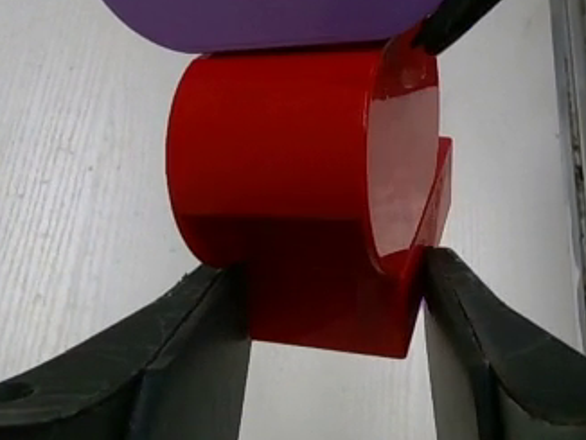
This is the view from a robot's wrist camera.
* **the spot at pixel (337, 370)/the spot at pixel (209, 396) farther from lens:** spot at pixel (337, 370)
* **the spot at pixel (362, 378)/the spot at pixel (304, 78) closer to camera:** spot at pixel (304, 78)
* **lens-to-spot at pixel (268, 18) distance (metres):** 0.107
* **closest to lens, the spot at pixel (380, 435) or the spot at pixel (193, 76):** spot at pixel (193, 76)
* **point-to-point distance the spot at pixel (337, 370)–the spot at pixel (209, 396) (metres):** 0.299
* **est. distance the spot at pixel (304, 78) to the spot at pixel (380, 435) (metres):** 0.325
